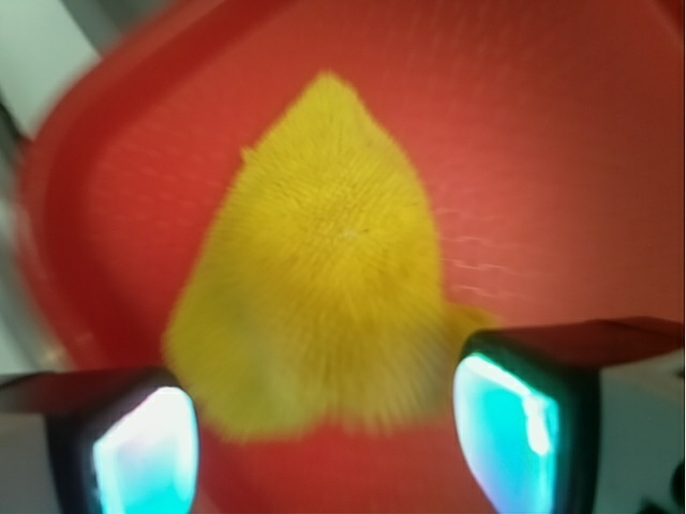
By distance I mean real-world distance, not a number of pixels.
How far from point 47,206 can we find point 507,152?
15.3cm

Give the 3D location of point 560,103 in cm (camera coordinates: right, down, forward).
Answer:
(8.2, -5.5, 11.7)

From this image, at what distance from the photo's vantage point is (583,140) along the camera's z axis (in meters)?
0.116

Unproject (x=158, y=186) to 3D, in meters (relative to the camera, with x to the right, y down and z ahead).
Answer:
(-0.057, -0.026, 0.119)

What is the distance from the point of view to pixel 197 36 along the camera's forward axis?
113 mm

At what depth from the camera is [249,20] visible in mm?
117

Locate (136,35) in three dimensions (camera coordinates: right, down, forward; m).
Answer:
(-0.061, -0.073, 0.107)

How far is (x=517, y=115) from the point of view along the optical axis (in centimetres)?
11.7

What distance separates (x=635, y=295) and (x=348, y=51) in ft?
0.427

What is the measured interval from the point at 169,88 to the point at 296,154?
0.050m

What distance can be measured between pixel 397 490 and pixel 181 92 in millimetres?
154

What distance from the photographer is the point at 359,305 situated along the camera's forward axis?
0.377ft

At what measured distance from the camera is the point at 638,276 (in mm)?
115

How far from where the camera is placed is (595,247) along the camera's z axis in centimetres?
11.5

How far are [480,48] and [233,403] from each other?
0.148 meters

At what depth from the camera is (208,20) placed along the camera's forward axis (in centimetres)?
11.2

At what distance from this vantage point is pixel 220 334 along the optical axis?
11.7 cm

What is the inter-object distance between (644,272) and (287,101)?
13.8 cm
